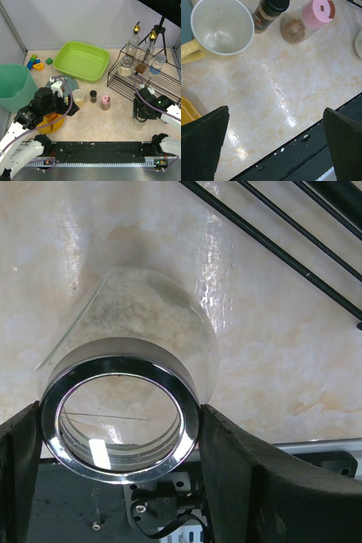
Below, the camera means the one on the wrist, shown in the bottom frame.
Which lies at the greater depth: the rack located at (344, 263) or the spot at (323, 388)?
the spot at (323, 388)
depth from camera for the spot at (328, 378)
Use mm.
267 mm
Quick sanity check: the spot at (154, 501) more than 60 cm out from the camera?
no
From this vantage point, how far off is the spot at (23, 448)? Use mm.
106 mm
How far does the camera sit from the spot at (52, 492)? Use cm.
28.2 cm
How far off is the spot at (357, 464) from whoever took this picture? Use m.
0.298 m
